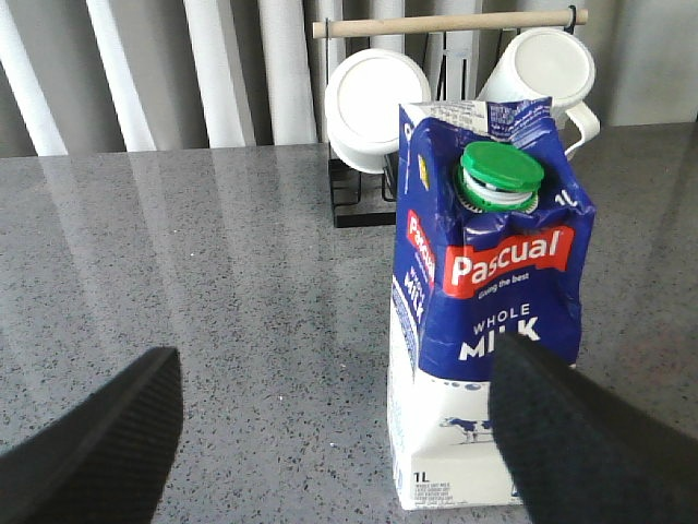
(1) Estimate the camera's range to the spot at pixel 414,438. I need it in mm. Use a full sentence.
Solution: The spot at pixel 414,438 has a depth from the camera of 251 millimetres.
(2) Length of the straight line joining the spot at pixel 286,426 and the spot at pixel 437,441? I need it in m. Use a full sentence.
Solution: The 3D distance between the spot at pixel 286,426 and the spot at pixel 437,441 comes to 0.119 metres.
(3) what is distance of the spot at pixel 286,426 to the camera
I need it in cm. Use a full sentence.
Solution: The depth of the spot at pixel 286,426 is 33.4 centimetres.
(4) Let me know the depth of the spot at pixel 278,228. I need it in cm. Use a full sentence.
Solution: The spot at pixel 278,228 is at a depth of 52.4 centimetres.
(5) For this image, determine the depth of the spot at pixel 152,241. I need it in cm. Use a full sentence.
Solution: Measured from the camera, the spot at pixel 152,241 is 51.1 centimetres away.
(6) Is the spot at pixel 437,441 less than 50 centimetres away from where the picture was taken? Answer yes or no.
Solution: yes
